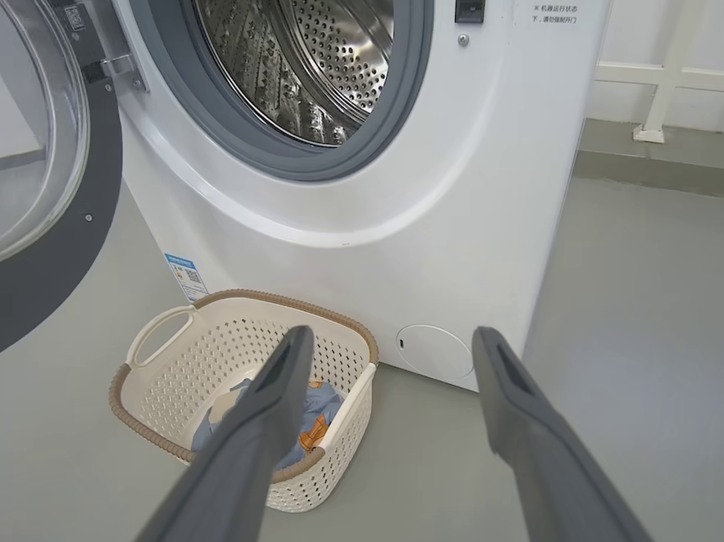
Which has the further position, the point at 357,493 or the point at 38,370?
the point at 38,370

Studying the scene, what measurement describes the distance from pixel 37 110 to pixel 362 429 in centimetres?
45.8

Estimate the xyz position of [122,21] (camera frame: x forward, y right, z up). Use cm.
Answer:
(41.1, -24.2, 25.3)

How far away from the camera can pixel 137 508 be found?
46.2 centimetres

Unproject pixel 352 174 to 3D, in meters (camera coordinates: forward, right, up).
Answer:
(0.413, -0.010, 0.097)

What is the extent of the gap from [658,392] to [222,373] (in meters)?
0.581

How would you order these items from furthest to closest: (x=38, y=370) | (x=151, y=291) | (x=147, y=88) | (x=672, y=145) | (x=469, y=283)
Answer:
(x=672, y=145), (x=151, y=291), (x=38, y=370), (x=147, y=88), (x=469, y=283)

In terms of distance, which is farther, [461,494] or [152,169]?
[152,169]

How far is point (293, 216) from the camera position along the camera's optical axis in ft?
1.574

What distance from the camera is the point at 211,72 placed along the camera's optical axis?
0.460m

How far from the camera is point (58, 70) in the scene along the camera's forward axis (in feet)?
1.269

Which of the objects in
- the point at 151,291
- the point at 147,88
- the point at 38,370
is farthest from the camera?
the point at 151,291

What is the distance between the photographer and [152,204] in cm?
57.0

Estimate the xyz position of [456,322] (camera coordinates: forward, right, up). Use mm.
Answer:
(439, 103, -57)

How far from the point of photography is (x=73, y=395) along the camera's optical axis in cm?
59.9

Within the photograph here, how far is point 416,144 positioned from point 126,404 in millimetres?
406

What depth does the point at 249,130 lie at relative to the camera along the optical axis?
0.469 meters

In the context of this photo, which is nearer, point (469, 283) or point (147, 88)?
point (469, 283)

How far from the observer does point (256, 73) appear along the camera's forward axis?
51.9 cm

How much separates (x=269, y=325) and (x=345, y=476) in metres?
0.214

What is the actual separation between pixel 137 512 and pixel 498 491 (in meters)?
0.404

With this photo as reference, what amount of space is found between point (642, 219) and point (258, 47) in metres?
0.782

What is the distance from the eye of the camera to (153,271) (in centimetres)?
83.1
